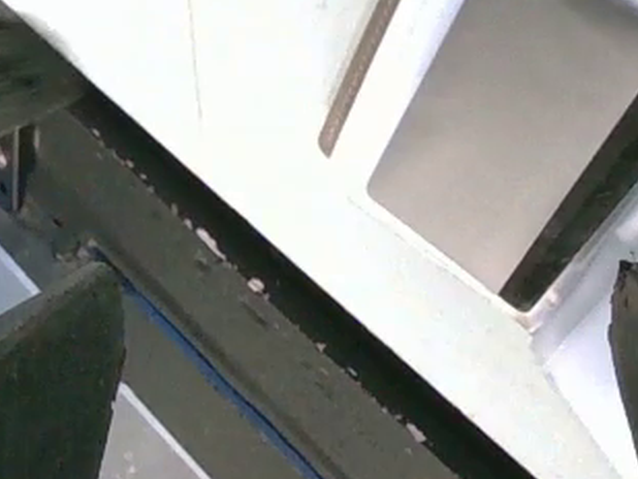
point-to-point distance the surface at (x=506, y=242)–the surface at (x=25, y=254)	29 centimeters
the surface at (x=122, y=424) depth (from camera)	44 centimeters
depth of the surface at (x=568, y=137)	20 centimeters
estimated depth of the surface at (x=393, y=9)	23 centimeters
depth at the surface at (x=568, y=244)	21 centimeters
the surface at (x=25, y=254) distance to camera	44 centimeters
